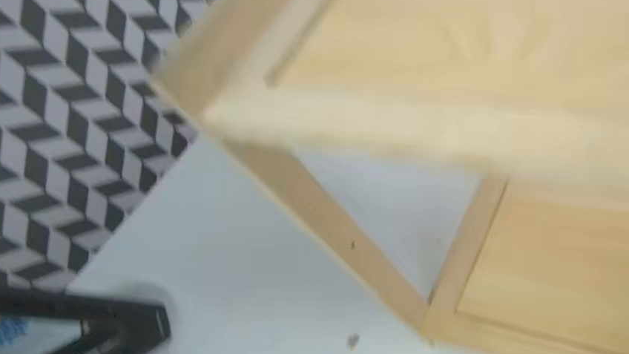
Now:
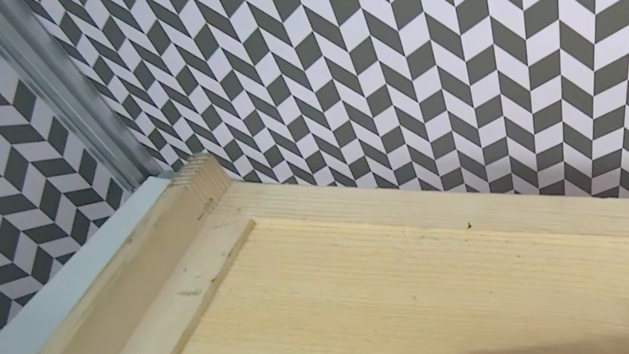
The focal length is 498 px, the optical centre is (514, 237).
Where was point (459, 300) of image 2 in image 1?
out of view
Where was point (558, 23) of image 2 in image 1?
out of view
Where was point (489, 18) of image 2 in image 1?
out of view
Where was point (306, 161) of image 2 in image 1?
out of view
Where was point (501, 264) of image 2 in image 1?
out of view
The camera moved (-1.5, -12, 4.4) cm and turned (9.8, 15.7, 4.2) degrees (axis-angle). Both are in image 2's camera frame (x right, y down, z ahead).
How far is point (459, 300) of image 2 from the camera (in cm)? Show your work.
Same point in image 1: out of view, so can't triangulate
Depth: about 18.1 cm
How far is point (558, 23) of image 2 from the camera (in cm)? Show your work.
Same point in image 1: out of view, so can't triangulate
Depth: about 34.1 cm
